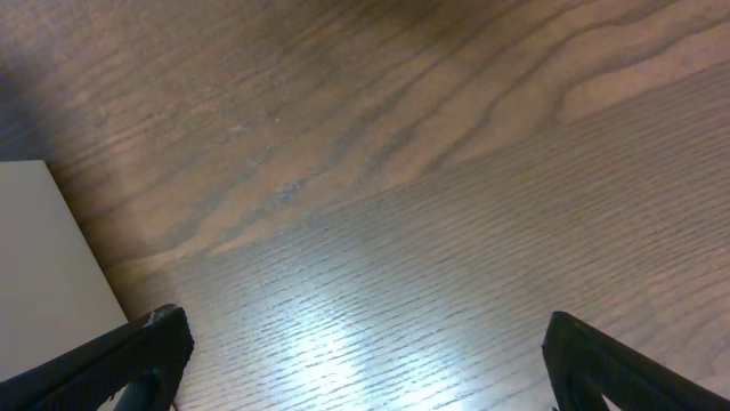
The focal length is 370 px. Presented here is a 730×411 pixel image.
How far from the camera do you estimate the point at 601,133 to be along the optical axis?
8.09 inches

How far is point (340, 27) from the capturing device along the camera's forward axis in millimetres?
204

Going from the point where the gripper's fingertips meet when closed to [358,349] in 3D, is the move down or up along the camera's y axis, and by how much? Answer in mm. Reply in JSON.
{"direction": "down", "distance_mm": 58}

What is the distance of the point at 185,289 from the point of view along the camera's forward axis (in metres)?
0.235

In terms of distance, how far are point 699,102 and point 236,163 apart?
26.1 centimetres

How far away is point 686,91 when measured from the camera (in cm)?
19.9

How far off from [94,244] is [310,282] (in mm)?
140

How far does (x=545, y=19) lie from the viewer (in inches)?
7.77

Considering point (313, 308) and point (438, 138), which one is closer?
point (438, 138)

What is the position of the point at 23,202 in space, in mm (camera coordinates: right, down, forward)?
(-186, -1, 202)

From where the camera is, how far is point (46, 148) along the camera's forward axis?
0.735 feet

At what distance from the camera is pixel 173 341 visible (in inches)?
3.45

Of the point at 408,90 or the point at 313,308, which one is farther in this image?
the point at 313,308

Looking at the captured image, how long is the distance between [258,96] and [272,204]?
0.063 metres

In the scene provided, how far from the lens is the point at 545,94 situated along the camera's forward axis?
0.668 feet

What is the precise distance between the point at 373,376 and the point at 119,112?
0.225 metres

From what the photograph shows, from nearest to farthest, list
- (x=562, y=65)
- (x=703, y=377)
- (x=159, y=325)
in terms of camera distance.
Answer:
(x=159, y=325)
(x=562, y=65)
(x=703, y=377)

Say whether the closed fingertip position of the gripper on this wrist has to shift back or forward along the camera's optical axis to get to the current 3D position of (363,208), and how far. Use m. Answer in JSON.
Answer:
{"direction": "forward", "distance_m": 0.125}

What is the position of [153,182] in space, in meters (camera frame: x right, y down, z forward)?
(-0.127, -0.013, 0.224)

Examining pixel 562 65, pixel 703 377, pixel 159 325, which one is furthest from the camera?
pixel 703 377

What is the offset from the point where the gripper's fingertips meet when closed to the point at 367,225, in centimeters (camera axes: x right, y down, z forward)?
(0.4, -2.2, 12.7)

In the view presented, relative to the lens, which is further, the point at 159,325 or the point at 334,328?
the point at 334,328

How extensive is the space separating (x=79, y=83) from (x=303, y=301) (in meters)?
0.187

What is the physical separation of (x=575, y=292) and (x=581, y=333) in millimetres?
165

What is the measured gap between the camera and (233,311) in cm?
23.6

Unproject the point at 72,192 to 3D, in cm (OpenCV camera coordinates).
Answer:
(-18.0, -0.7, 22.8)

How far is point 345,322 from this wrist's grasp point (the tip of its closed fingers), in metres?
0.144
